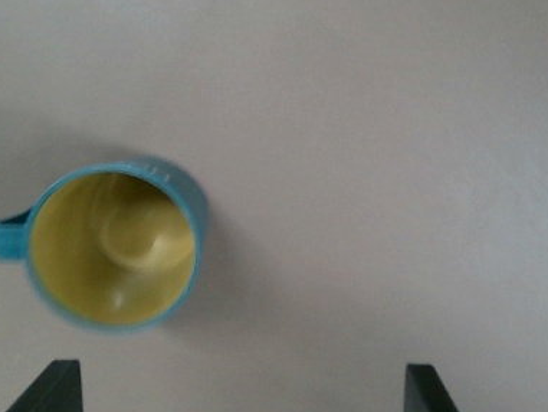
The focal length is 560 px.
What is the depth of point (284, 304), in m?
0.366
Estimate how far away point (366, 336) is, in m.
0.371
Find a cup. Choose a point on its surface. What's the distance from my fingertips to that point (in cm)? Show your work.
Where the fingertips would meet: at (248, 376), depth ≈ 16.4 cm
Cup: at (107, 242), depth ≈ 35.2 cm
Ahead = object depth − fingertip depth = 35.2 − 16.4 = 18.8 cm
Right of the fingertips ≈ -10.2 cm
Down from the fingertips ≈ -1.6 cm
Distance = √(ahead² + right² + down²) = √(18.8² + (-10.2)² + (-1.6)²) = 21.4 cm
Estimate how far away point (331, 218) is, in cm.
36.2
